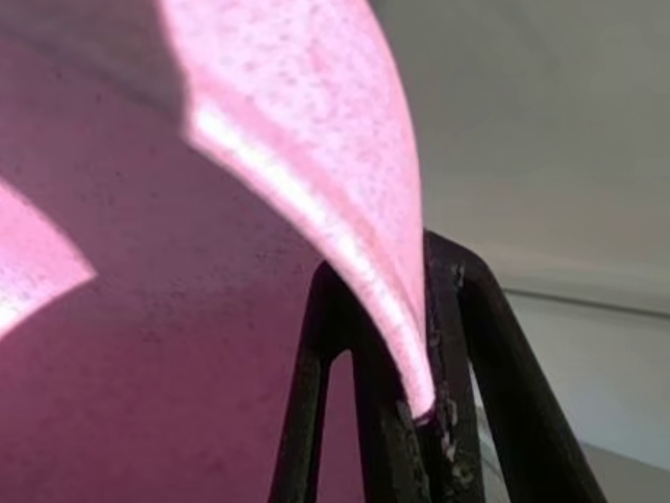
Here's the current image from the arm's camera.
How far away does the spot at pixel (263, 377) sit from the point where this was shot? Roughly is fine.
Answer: 181 mm
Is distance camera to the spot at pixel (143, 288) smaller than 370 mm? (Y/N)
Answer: Y
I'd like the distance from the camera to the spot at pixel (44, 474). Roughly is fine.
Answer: 188 mm
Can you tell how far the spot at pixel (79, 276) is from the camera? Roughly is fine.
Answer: 195 mm
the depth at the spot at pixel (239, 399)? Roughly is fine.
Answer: 184 mm
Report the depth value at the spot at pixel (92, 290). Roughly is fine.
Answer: 197 mm
